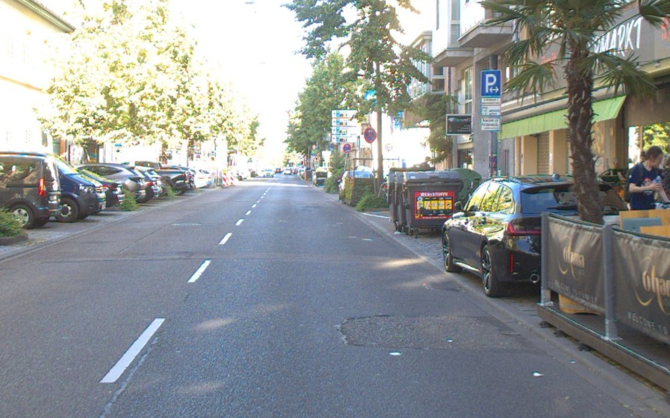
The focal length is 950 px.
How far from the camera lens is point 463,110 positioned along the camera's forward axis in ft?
133

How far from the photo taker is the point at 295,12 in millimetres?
34284

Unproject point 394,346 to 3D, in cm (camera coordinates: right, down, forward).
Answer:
(53, 118, 859)

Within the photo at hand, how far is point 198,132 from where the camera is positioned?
2864 inches

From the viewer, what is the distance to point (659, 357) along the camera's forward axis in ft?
23.5

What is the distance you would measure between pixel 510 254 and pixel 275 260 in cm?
571

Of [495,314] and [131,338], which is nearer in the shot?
[131,338]

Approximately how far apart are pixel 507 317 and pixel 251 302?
2.95 m

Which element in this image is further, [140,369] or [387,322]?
[387,322]

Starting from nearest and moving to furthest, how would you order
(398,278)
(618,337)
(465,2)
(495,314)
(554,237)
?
(618,337), (554,237), (495,314), (398,278), (465,2)

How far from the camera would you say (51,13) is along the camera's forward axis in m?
46.5

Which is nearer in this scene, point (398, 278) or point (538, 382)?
point (538, 382)

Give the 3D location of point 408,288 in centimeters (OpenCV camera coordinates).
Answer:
(99, 102, 1288)

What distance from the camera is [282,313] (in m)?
10.4

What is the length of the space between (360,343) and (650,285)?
2.76 m

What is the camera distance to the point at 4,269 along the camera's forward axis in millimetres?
15216

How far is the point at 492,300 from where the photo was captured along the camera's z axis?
466 inches

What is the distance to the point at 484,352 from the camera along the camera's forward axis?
8.49 m

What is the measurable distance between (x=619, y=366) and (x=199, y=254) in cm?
1063

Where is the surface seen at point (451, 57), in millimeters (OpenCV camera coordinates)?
(4668, -5816, 37891)

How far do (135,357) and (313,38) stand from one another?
1129 inches

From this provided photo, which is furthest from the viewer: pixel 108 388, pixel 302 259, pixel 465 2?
pixel 465 2

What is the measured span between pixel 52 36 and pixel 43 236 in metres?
29.8
